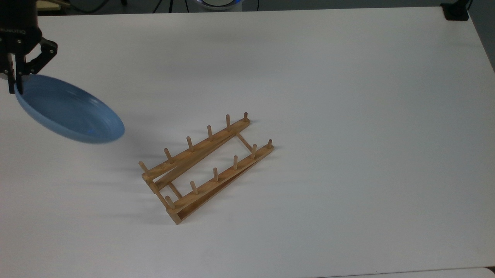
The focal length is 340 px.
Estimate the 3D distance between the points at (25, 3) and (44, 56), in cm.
9.2
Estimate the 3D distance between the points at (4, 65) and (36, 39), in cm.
6.9
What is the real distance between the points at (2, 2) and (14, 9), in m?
0.015
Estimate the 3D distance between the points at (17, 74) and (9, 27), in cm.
9.3
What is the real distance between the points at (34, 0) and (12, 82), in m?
0.151
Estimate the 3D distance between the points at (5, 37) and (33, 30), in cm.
4.1
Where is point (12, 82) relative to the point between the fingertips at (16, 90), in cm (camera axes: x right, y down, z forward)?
0.6, -1.1, -1.9
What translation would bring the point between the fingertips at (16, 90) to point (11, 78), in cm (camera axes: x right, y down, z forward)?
0.8, -1.6, -2.4
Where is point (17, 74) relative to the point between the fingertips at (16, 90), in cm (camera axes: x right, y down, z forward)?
2.1, -2.3, -2.8
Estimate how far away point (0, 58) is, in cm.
53.5
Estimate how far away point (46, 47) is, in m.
0.559
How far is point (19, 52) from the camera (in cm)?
53.8
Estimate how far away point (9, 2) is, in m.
0.476
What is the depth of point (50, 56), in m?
0.562
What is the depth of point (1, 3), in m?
0.473
